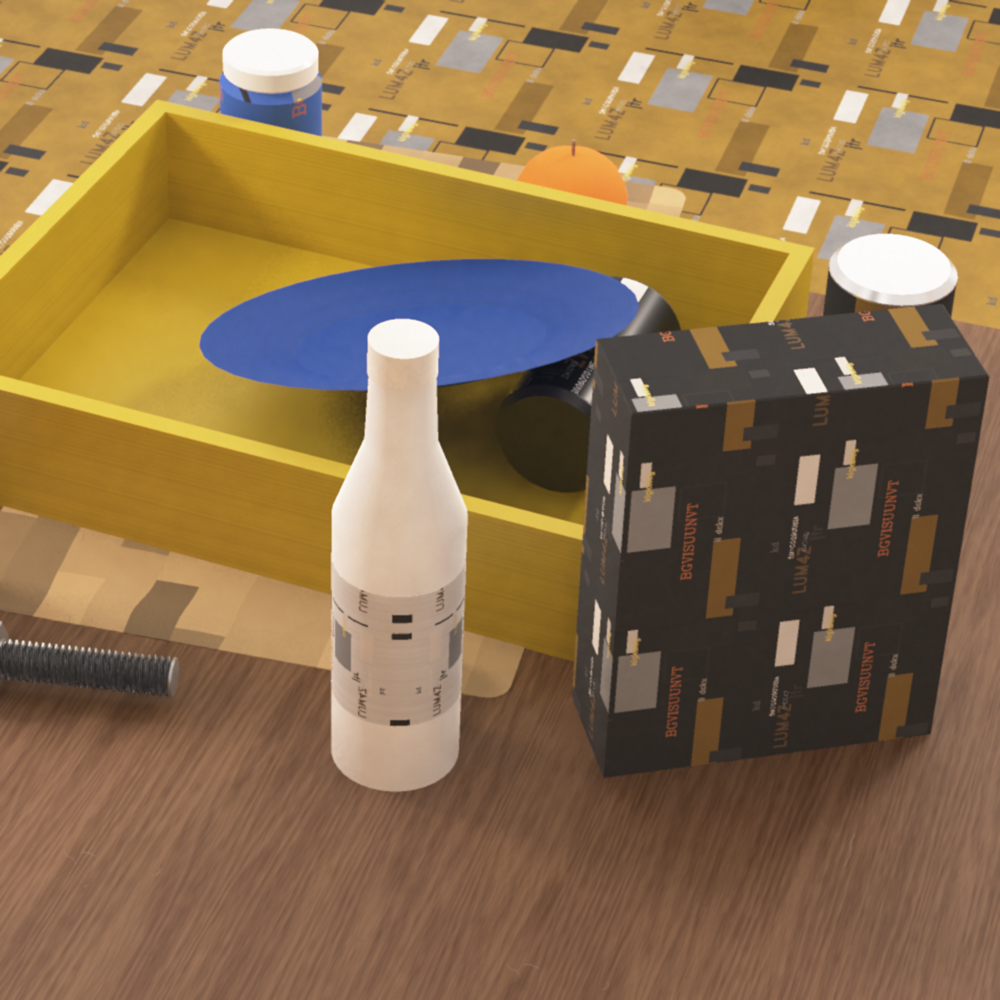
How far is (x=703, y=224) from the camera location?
5.333ft

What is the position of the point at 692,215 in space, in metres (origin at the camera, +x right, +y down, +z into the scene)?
(0.203, -0.300, 3.094)

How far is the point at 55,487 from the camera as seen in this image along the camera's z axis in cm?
149.7

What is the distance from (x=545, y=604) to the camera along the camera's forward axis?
142.1cm

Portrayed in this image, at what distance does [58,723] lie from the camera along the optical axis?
1.385 metres

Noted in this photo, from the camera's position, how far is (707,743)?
1.369 meters

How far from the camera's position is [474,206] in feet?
5.456

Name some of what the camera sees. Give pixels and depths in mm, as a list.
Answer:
- bolt (87, 667): 1387 mm
- box (772, 535): 1302 mm

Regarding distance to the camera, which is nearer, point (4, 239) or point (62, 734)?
point (62, 734)

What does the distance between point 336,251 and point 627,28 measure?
1775 mm

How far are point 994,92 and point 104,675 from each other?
7.085ft

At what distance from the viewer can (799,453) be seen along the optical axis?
1278 millimetres

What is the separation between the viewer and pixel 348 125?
3220 millimetres

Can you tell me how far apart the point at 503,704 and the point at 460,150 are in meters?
1.841

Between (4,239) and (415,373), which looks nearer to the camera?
(415,373)

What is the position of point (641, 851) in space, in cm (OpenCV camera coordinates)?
(6.4, 15.9, 132.9)

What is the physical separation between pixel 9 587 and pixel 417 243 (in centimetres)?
35.7

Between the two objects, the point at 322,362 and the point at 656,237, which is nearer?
the point at 322,362
